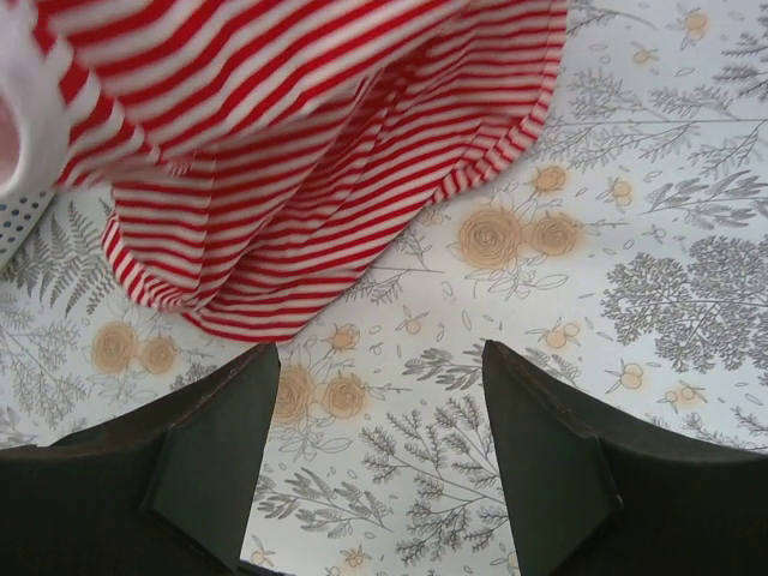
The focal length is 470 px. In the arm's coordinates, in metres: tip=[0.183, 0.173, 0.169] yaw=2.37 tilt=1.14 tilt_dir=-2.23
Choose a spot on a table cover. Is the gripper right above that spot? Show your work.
Table cover: at (612, 257)
Going straight down, the gripper lands at: (442, 384)
Offset right in the picture ≈ 0.109 m
Offset up in the picture ≈ 0.076 m
Picture right, in the arm's axes = (cos(yaw), sin(yaw)) = (cos(2.37), sin(2.37)) = (-0.717, 0.697)
Picture up, in the arm's axes = (-sin(yaw), cos(yaw)) = (-0.697, -0.717)
Move = offset right × picture right + offset up × picture up = 0.109 × (-0.717, 0.697) + 0.076 × (-0.697, -0.717) = (-0.131, 0.021) m
Target = tip + move = (0.183, 0.173) + (-0.131, 0.021) = (0.052, 0.194) m
Length of the move = √((-0.131)² + 0.021²) = 0.133 m
Lined up (within 0.02 m)? 0.133 ≥ 0.02, so no
